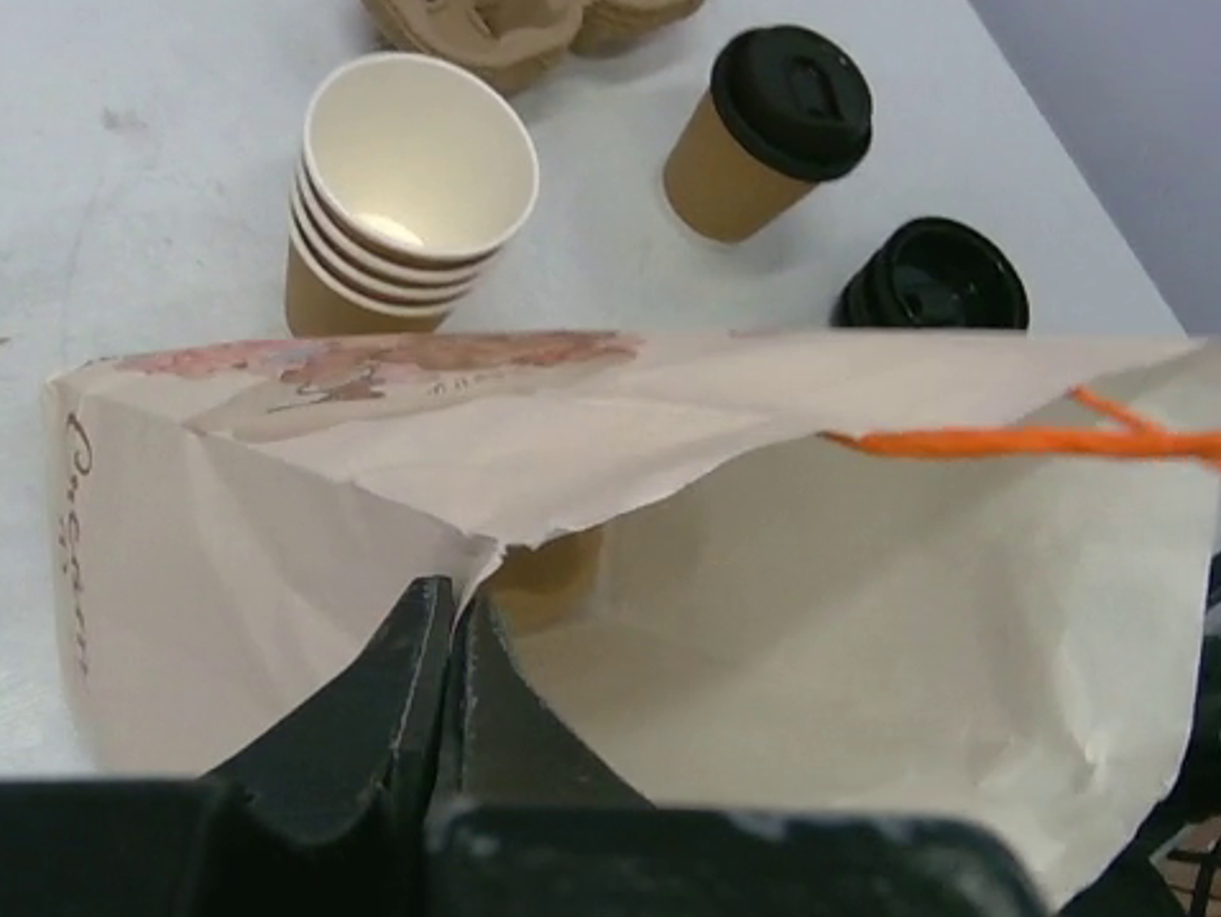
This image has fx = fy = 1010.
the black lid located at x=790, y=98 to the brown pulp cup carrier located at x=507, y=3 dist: 6.5 in
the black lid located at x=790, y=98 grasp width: 3.4 in
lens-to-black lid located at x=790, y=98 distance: 18.7 in
